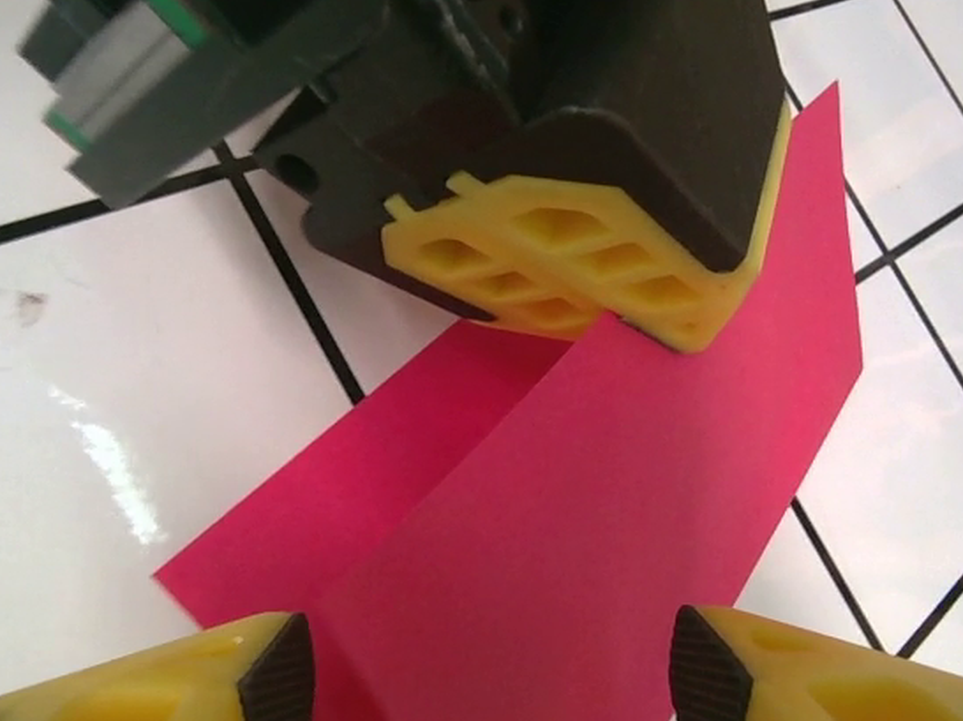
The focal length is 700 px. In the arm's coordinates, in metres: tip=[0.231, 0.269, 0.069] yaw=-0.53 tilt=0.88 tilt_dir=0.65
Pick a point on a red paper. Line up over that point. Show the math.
Red paper: at (491, 628)
Where the gripper would land: (481, 646)
Gap right in the picture ~ 0.001 m
Gap up in the picture ~ 0.002 m
Picture right, in the arm's axes = (cos(yaw), sin(yaw)) = (cos(-0.53), sin(-0.53)) = (0.863, -0.506)
Picture up, in the arm's axes = (-sin(yaw), cos(yaw)) = (0.506, 0.863)
Move = gap right * picture right + gap up * picture up = 0.001 * (0.863, -0.506) + 0.002 * (0.506, 0.863) = (0.002, 0.001) m
Target = tip + move = (0.231, 0.269) + (0.002, 0.001) = (0.233, 0.270) m
Length of the move = sqrt(0.002**2 + 0.001**2) = 0.002 m
Lined up before moving (within 0.02 m)? 0.002 < 0.02, so yes
